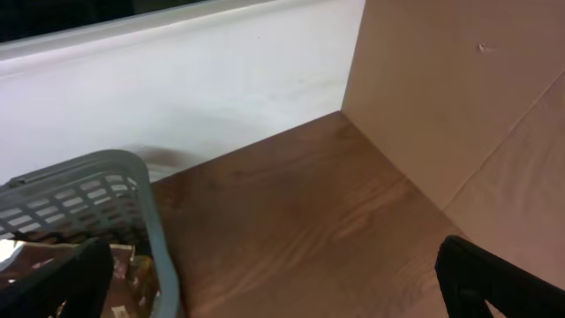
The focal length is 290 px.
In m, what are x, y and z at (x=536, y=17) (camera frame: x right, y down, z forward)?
(0.359, -0.197, 0.398)

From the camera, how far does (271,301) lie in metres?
0.56

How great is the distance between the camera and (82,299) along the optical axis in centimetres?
8.2

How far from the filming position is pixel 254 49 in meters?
0.62

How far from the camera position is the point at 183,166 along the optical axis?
2.510 feet

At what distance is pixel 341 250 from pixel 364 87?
0.43 metres

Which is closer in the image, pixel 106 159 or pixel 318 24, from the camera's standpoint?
pixel 106 159

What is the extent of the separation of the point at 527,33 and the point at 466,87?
0.12 m

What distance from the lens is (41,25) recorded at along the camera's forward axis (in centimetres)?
49.2

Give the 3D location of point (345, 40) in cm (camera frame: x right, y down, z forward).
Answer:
(16.6, -29.7, 72.2)

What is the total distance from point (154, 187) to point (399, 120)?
63.8cm

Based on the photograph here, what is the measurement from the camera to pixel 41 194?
0.42m

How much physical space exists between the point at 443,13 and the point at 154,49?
533 mm

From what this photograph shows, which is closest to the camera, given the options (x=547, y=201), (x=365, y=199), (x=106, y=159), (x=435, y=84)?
(x=106, y=159)

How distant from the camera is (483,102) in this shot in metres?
0.51

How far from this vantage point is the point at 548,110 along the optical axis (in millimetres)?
425

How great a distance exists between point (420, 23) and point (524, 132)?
0.27 metres

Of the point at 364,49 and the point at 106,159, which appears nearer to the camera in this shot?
the point at 106,159

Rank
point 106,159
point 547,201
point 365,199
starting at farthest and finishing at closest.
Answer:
point 365,199
point 547,201
point 106,159

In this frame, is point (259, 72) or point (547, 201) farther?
point (259, 72)

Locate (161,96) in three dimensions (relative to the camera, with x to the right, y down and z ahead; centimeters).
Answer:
(-24.9, -12.8, 59.9)

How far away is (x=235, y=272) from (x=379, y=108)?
534 mm

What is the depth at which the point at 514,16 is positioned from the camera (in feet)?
1.38
